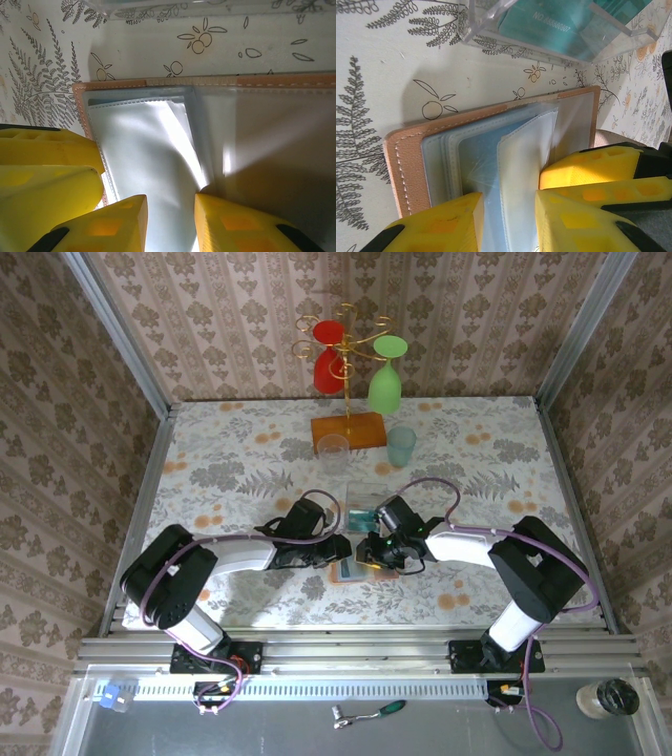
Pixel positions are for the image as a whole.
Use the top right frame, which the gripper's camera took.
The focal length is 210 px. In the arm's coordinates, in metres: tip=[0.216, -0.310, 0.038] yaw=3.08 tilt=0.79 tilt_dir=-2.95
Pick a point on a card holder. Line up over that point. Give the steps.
Card holder: pixel (401, 162)
Spot straight below the gripper: (488, 188)
Gap right in the image ≈ -0.037 m
Gap up in the image ≈ 0.026 m
Image right, in the arm's axes = (cos(yaw), sin(yaw)) = (cos(3.08), sin(3.08)) = (-0.998, 0.062)
Image up, in the arm's axes = (-sin(yaw), cos(yaw)) = (-0.062, -0.998)
Move = gap right * image right + gap up * image up = -0.037 * (-0.998, 0.062) + 0.026 * (-0.062, -0.998) = (0.035, -0.028) m
Target = tip + move = (0.216, -0.310) + (0.035, -0.028) = (0.251, -0.338) m
Length of the move = sqrt(0.035^2 + (-0.028)^2) = 0.045 m
Already lined up (within 0.02 m)? 0.045 >= 0.02, so no
